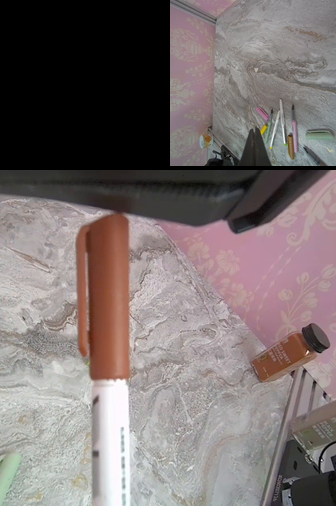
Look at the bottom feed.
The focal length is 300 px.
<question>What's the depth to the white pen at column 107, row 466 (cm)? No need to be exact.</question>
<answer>7 centimetres from the camera.</answer>
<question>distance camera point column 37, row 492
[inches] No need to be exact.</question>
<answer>Point column 37, row 492 sits about 9 inches away.</answer>
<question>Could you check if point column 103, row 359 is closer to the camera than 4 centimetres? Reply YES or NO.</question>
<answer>NO</answer>
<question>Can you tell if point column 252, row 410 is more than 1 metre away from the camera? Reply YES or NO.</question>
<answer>NO</answer>
